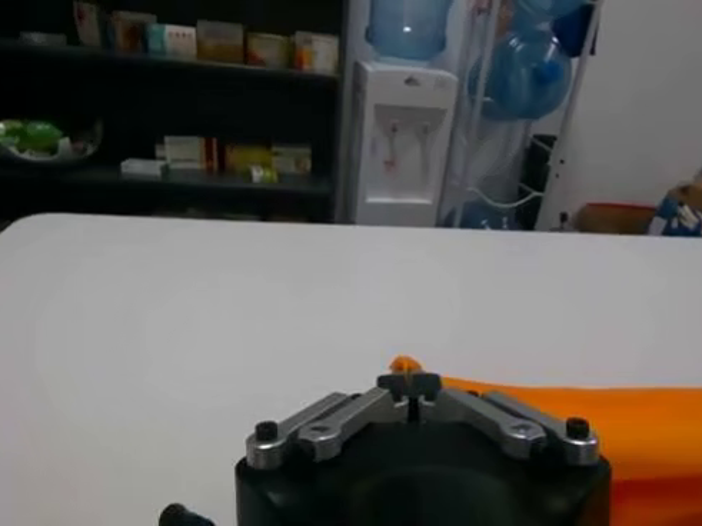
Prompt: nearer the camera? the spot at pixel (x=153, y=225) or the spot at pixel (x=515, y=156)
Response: spot at pixel (x=153, y=225)

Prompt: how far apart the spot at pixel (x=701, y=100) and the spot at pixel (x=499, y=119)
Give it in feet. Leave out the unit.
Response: 3.4

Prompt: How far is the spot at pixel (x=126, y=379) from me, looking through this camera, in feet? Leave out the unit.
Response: 1.1

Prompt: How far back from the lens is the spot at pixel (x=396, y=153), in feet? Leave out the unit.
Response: 5.1

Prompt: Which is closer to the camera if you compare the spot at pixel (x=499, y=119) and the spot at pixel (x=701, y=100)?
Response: spot at pixel (x=499, y=119)

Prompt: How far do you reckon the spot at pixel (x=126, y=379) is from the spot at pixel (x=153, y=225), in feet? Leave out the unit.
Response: 0.9

